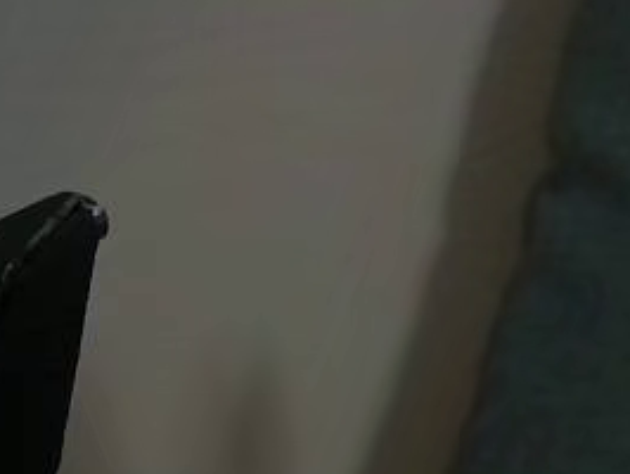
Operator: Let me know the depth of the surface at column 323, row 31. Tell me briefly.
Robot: About 367 millimeters from the camera.
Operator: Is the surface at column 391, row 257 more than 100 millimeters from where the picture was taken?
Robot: yes
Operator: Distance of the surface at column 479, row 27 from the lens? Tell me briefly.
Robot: Close to 360 millimeters.
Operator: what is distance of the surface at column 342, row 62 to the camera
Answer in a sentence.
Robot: Its depth is about 359 millimeters.
